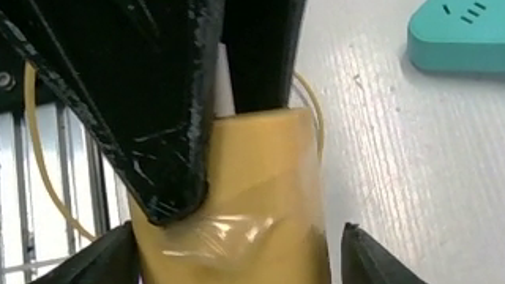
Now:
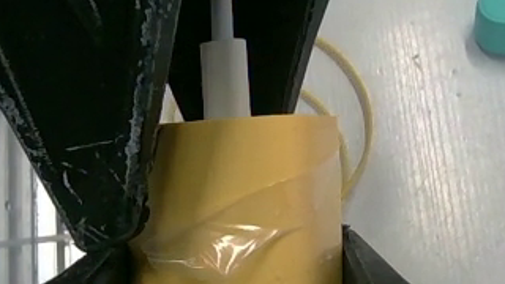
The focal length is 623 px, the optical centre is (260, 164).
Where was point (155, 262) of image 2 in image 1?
moved
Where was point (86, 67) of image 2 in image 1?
moved
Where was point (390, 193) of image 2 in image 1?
[341, 204]
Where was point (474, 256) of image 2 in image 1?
[421, 257]
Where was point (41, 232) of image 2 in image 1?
[8, 263]
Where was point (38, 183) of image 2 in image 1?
[3, 216]
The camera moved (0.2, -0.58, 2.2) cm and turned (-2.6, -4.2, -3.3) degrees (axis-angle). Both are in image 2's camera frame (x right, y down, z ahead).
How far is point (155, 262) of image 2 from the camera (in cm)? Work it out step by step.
Match in image 1: it moved, so can't triangulate
Estimated depth ~ 11.8 cm
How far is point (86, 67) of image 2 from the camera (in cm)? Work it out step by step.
Match in image 1: it moved, so can't triangulate
Estimated depth ~ 9.9 cm
